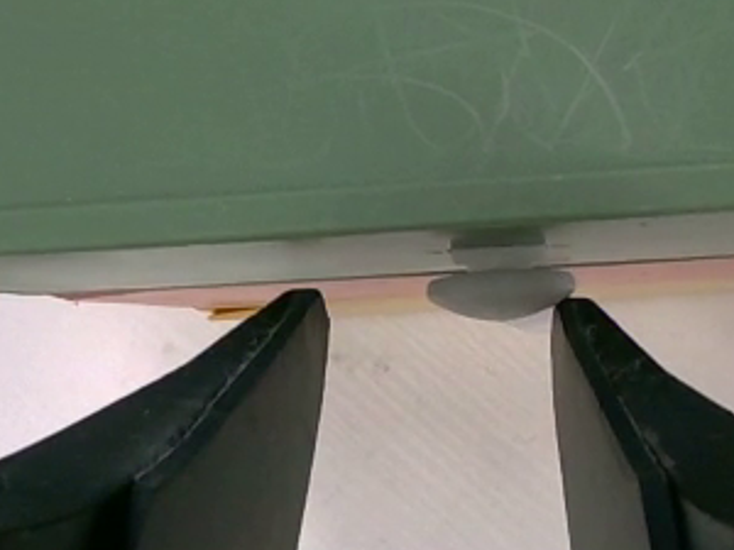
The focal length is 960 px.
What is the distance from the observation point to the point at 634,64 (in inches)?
4.00

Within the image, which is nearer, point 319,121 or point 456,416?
point 319,121

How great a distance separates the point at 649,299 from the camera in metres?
0.31

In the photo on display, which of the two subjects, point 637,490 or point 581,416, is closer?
point 637,490

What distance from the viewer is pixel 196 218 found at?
11.0cm

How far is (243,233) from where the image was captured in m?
0.11

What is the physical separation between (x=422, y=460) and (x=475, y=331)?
47mm

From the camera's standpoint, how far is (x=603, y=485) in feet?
0.32

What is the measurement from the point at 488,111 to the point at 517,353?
0.736 ft

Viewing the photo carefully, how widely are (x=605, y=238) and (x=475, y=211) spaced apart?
2.3cm

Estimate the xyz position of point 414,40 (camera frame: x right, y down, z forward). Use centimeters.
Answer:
(0.5, -2.7, 10.7)

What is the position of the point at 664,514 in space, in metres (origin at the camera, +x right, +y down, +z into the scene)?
(0.022, 0.018, 0.070)

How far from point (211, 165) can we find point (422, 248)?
2.8 centimetres

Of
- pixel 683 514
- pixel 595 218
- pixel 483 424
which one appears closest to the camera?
pixel 683 514

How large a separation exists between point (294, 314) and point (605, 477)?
0.06 metres

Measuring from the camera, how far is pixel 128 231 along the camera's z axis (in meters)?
0.11

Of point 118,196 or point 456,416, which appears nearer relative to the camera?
point 118,196

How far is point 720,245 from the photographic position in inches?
5.25

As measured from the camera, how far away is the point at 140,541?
0.250ft

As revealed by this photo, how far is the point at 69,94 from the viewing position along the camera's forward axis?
0.380ft

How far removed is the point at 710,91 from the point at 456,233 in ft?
0.11

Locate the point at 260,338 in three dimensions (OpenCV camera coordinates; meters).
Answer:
(-0.013, 0.008, 0.124)

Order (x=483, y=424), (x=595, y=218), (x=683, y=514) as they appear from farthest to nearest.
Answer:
1. (x=483, y=424)
2. (x=595, y=218)
3. (x=683, y=514)
